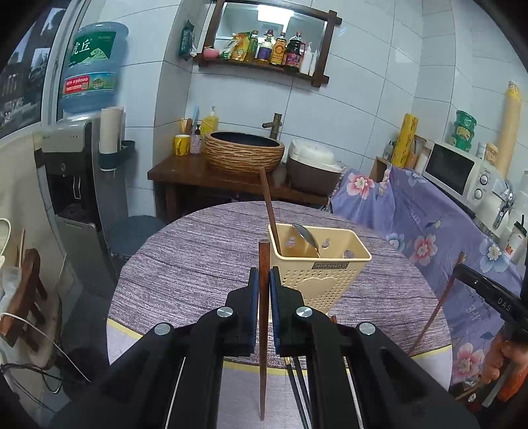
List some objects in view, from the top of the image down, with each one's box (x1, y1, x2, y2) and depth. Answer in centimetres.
1. woven basin: [204, 131, 285, 174], 75.9 cm
2. yellow mug: [174, 134, 190, 156], 94.0 cm
3. brown rice cooker: [286, 139, 342, 196], 74.4 cm
4. round stool: [109, 215, 166, 268], 73.9 cm
5. metal spoon: [291, 223, 320, 257], 26.9 cm
6. beige plastic basket: [268, 224, 372, 314], 25.8 cm

